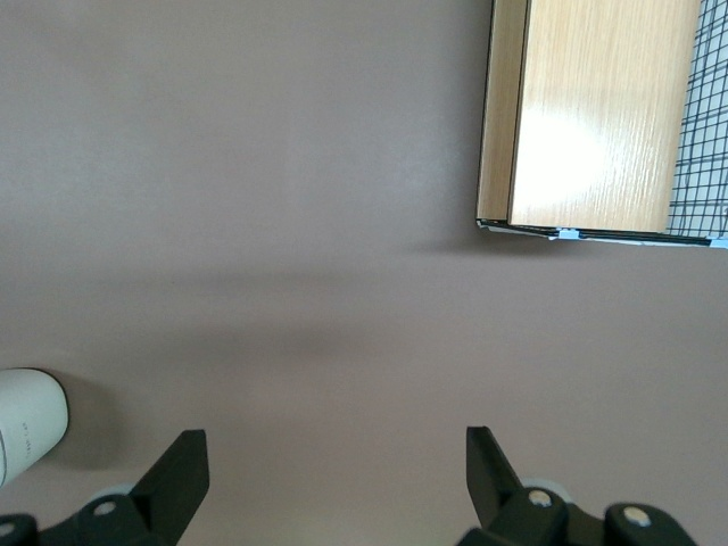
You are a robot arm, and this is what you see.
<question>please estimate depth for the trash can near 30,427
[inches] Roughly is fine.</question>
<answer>About 22 in from the camera.</answer>
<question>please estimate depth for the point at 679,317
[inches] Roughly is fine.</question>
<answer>About 24 in from the camera.</answer>
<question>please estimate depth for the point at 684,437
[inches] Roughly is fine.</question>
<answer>About 25 in from the camera.</answer>
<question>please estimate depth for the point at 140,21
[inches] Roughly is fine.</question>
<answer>About 22 in from the camera.</answer>
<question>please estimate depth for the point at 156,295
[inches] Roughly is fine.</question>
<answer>About 24 in from the camera.</answer>
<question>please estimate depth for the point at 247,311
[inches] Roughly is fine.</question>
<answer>About 24 in from the camera.</answer>
